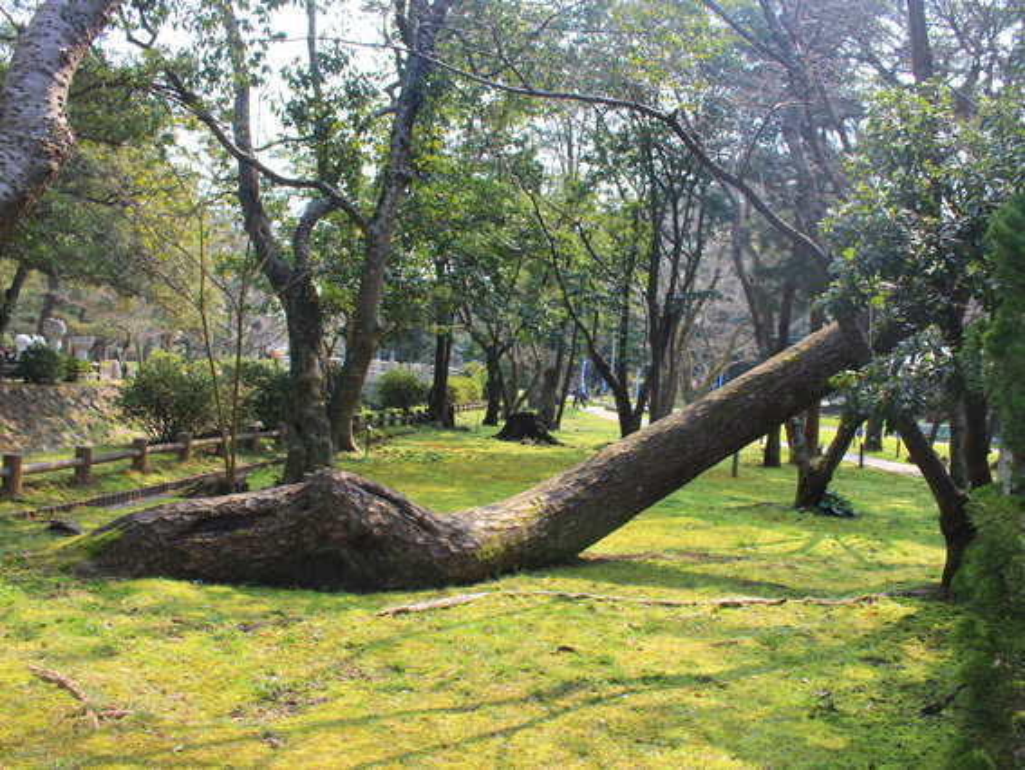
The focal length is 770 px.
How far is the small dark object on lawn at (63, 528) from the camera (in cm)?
645.3
